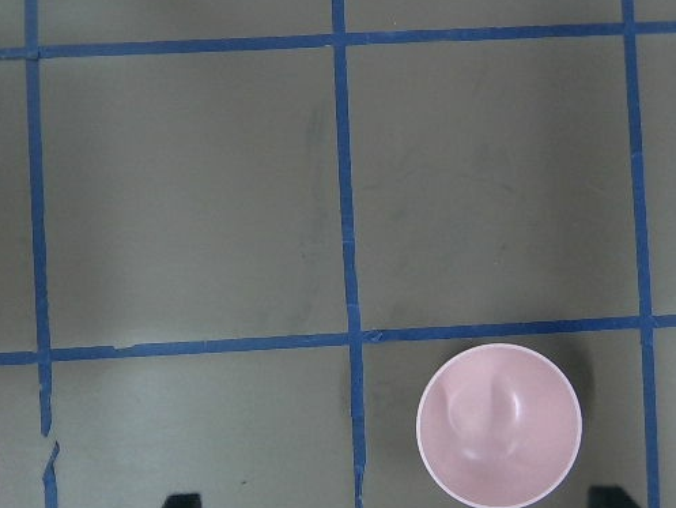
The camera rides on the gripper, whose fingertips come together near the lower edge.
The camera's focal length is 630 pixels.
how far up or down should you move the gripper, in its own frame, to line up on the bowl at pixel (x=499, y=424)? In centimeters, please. down 9.6 centimeters
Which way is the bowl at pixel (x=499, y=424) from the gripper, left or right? right
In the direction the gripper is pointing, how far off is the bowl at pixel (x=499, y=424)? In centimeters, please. 34.1 centimeters
